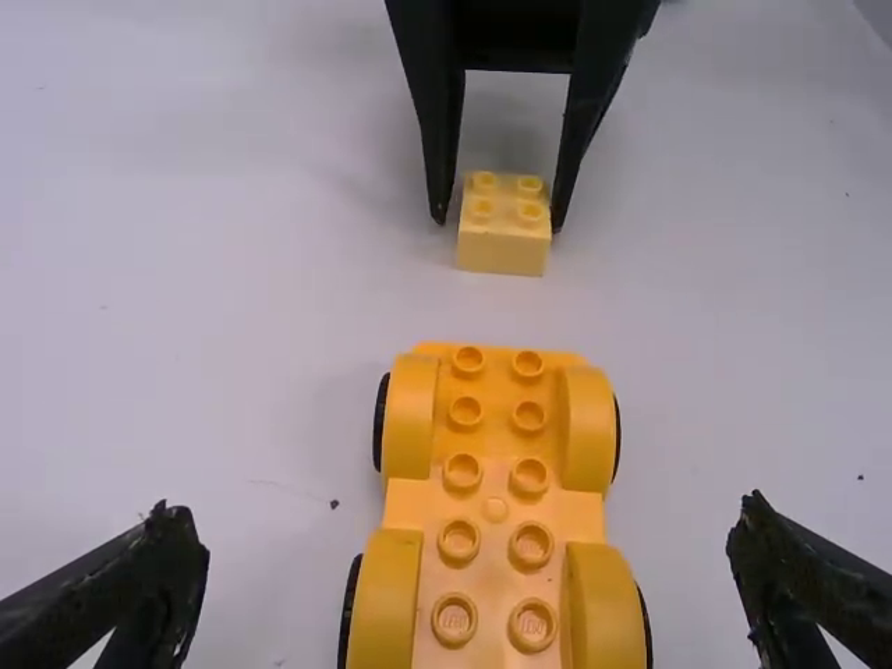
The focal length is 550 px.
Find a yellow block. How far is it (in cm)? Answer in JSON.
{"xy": [506, 216], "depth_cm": 19.5}
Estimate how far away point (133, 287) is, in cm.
18.9
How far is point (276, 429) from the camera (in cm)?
15.9
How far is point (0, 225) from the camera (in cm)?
20.5
